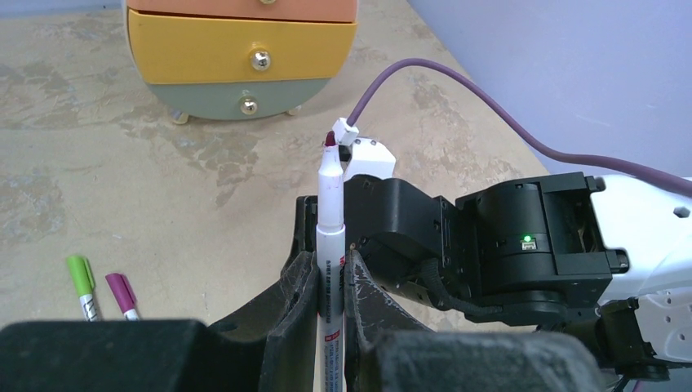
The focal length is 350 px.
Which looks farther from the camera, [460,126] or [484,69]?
[484,69]

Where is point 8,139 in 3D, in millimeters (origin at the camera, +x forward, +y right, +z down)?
(372, -366, -65)

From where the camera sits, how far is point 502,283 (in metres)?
0.197

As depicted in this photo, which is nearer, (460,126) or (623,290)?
(623,290)

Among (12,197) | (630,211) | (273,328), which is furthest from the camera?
(12,197)

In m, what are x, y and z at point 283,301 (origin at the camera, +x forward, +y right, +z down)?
(0.090, -0.017, 0.026)

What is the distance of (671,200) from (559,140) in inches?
22.09

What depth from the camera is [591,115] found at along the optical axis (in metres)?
0.619

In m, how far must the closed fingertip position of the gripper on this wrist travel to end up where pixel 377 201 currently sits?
0.059

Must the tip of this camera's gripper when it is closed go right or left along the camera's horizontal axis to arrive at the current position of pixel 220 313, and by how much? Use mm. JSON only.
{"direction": "left", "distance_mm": 131}

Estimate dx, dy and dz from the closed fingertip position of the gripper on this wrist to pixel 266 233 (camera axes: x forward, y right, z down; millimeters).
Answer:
(279, -95, 18)

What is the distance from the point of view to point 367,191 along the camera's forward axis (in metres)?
0.207

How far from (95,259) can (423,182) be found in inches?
17.06

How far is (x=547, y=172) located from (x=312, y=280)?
699 millimetres

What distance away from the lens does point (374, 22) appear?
695mm

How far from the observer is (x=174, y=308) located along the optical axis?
358 millimetres

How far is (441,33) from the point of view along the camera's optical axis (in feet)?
2.545

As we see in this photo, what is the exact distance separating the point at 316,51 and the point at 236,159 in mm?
170

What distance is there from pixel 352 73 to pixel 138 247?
424 mm

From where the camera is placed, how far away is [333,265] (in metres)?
0.121

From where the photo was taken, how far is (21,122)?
0.384 meters

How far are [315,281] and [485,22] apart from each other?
74.8 centimetres

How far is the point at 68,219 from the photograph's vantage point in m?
0.359

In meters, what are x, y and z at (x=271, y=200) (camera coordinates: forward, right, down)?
(0.449, -0.101, 0.001)

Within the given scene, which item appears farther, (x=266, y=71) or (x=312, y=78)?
(x=312, y=78)

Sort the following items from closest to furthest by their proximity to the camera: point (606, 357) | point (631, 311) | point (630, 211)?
point (630, 211) → point (631, 311) → point (606, 357)

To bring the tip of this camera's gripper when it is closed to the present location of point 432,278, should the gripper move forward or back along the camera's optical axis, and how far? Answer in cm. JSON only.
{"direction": "forward", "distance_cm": 5.9}
